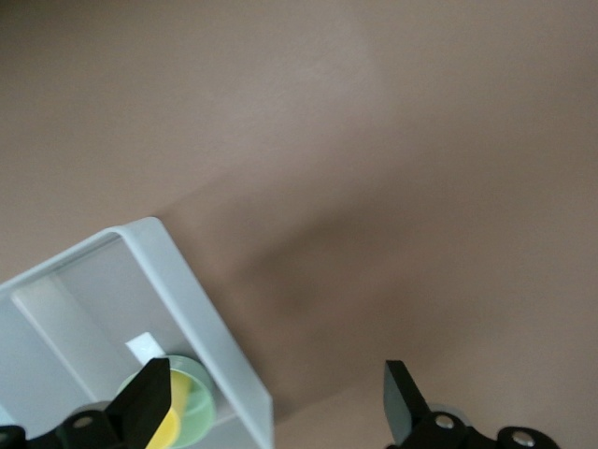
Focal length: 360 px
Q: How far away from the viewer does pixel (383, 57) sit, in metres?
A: about 0.399 metres
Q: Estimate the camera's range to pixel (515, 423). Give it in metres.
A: about 0.527 metres
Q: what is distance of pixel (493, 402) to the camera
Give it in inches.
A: about 20.3 inches
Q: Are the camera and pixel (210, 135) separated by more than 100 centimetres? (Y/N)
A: N
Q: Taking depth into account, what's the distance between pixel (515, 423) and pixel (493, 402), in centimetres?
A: about 5.2 centimetres
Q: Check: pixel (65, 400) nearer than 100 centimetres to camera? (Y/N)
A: Y
